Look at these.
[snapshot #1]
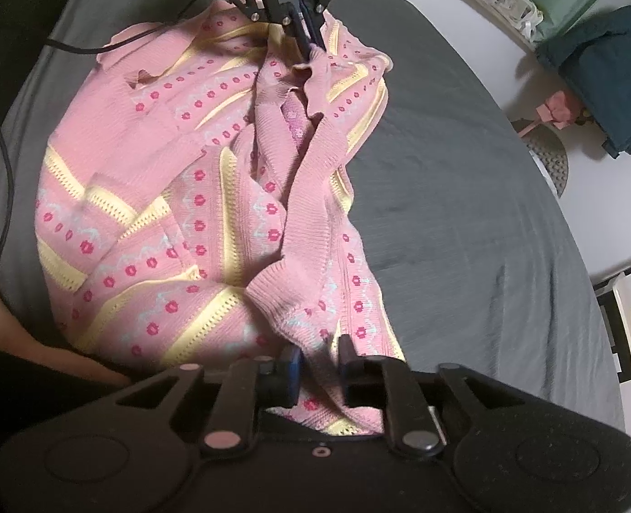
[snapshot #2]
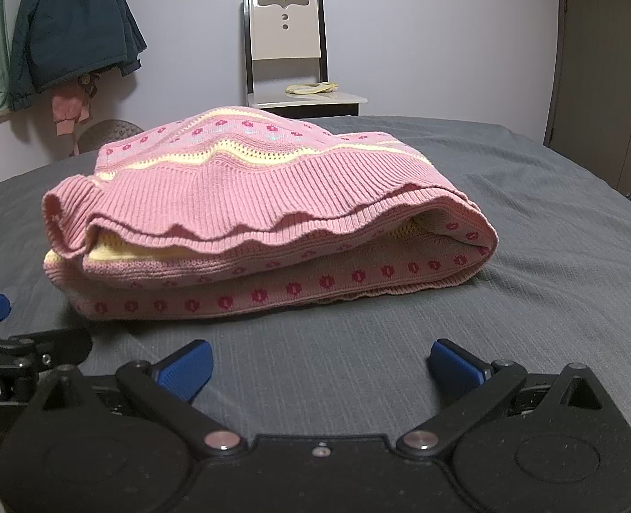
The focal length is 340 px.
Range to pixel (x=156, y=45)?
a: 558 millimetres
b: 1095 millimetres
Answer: b
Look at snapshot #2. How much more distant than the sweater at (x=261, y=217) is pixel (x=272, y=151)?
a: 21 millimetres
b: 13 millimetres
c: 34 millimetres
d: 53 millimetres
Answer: c
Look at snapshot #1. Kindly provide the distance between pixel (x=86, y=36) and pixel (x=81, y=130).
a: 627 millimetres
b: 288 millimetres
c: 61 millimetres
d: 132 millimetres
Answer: d
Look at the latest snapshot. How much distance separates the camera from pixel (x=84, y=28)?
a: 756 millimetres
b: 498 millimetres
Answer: a
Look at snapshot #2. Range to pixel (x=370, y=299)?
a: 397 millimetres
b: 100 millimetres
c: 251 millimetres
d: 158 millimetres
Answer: d
